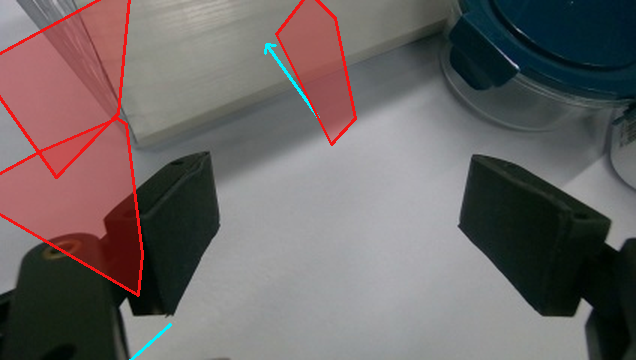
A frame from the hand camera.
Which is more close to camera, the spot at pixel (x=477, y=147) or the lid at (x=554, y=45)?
lid at (x=554, y=45)
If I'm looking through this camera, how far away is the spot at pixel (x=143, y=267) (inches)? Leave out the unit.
2.8
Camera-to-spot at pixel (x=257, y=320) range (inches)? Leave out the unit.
7.0
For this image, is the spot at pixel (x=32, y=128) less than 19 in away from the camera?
Yes
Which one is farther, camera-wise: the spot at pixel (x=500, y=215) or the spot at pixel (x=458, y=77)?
spot at pixel (x=458, y=77)
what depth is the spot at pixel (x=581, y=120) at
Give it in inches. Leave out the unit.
10.5
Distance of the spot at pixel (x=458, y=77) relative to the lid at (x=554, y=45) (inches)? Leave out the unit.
2.8
